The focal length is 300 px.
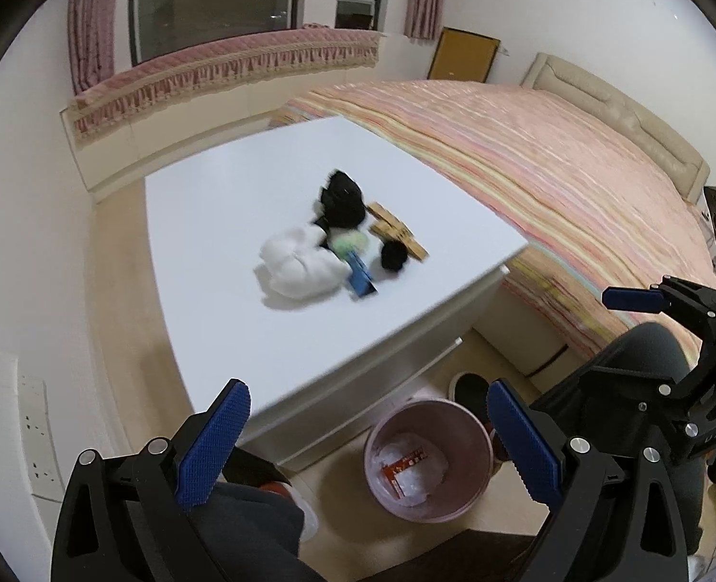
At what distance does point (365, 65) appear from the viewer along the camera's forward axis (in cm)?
160.3

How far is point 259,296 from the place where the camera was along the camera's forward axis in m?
0.217

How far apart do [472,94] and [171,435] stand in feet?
5.360

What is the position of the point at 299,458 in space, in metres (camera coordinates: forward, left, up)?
(0.388, 0.090, -0.252)

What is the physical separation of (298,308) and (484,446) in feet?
1.317

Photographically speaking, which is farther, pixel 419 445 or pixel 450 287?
pixel 419 445

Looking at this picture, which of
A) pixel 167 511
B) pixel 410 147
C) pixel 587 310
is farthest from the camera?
pixel 410 147

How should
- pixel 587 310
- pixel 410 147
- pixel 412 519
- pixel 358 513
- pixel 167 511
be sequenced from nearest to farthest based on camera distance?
pixel 167 511, pixel 412 519, pixel 587 310, pixel 358 513, pixel 410 147

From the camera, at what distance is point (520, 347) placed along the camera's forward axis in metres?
0.582

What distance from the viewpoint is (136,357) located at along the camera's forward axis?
0.652 metres

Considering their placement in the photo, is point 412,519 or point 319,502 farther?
point 319,502

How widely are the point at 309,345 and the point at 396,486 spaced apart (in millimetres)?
495

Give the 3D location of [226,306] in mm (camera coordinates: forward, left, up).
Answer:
(210, 101, -11)

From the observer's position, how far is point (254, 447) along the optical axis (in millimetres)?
216

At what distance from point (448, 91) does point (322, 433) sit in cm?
126.9

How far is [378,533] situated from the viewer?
1.510 feet

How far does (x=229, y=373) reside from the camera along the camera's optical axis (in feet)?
0.582

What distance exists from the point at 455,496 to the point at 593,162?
3.864ft

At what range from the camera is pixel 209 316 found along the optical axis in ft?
0.666

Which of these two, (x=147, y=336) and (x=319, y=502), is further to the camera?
(x=147, y=336)

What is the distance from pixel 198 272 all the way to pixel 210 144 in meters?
1.643

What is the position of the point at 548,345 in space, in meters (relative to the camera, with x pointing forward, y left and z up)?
(0.503, -0.388, -0.109)

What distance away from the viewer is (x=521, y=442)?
74 mm
